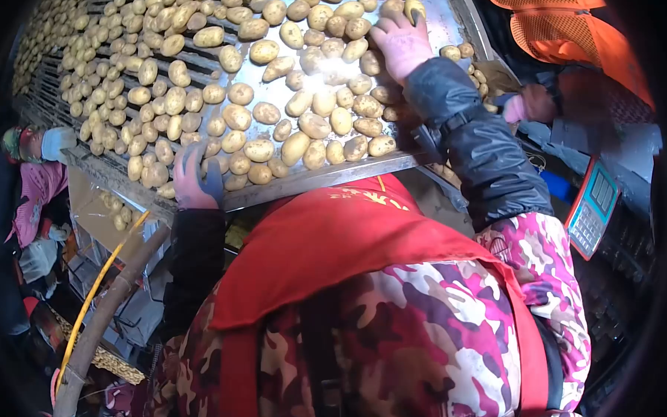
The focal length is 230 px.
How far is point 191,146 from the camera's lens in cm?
31.2

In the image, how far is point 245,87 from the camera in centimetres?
32.8

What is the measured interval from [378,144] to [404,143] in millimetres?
49

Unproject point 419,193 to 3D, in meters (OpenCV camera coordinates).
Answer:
(0.484, -0.081, 1.223)

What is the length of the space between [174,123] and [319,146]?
28.3 centimetres

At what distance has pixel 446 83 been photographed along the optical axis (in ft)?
0.78

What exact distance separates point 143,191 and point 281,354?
47.4cm

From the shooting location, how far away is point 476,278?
0.425 feet

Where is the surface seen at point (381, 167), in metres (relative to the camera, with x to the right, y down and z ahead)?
(0.086, -0.072, 0.398)

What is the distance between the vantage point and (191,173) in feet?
0.99

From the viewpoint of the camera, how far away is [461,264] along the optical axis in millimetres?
145

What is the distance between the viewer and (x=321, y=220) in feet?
0.68

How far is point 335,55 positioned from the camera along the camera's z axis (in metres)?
0.33

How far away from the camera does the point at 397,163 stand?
1.304 ft

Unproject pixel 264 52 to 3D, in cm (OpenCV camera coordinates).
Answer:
(-10.9, -25.5, 29.6)

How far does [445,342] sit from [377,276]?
2.41 inches
